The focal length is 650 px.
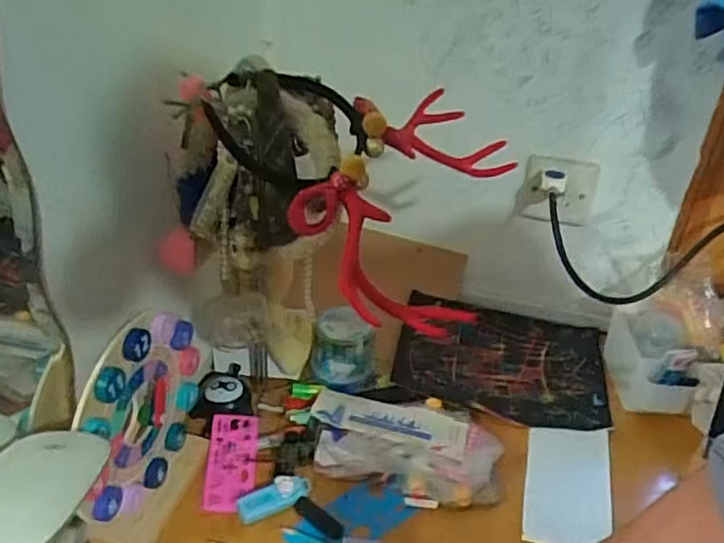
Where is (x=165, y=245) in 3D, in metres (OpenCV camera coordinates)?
(-0.201, -0.027, 0.675)

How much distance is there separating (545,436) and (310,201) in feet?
1.386

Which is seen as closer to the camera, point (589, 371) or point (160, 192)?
point (160, 192)

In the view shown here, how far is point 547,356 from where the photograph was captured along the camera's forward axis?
879 millimetres

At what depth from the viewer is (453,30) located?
2.518ft

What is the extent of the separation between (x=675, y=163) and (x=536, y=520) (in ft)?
1.506

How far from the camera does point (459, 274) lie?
3.094 ft

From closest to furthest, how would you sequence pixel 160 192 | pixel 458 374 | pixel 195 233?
pixel 195 233 < pixel 160 192 < pixel 458 374

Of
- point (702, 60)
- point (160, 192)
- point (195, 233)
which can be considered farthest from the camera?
point (702, 60)

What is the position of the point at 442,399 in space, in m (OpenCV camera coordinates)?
(0.098, 0.155, 0.783)

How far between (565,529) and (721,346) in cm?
28.7

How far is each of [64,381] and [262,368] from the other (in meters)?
0.303

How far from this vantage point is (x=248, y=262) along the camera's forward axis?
58.5 cm

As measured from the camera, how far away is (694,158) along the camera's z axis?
30.67 inches

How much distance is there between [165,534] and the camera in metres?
0.629

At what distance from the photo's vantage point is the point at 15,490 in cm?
41.2

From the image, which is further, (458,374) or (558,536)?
(458,374)

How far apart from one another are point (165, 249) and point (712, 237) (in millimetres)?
645

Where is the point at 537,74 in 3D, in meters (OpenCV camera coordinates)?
(0.212, -0.237, 0.773)

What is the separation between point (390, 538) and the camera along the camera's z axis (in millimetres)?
629

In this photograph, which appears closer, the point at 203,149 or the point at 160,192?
the point at 203,149

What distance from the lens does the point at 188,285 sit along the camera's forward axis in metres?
0.707

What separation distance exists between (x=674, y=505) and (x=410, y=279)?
1.817 ft
